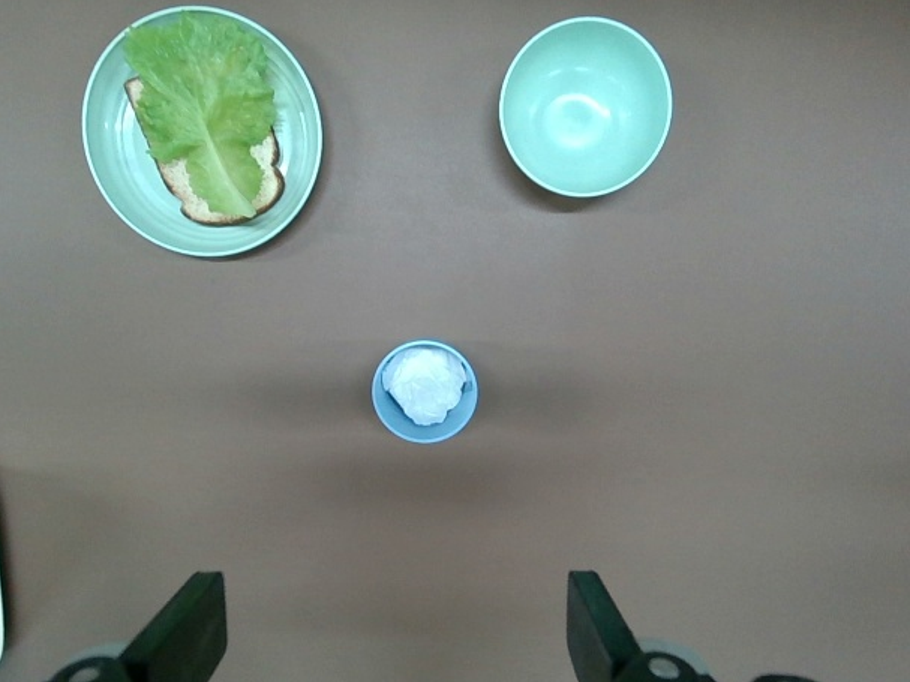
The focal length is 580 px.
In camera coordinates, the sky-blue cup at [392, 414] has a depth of 49.6 centimeters.
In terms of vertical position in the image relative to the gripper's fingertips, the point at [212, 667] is further down.
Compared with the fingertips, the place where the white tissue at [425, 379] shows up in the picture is higher.
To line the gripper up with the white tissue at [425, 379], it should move 0.1 centimeters right and 2.1 centimeters up.
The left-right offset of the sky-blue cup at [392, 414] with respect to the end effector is 2.7 centimeters left.
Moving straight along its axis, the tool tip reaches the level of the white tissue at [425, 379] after 33.0 centimeters.
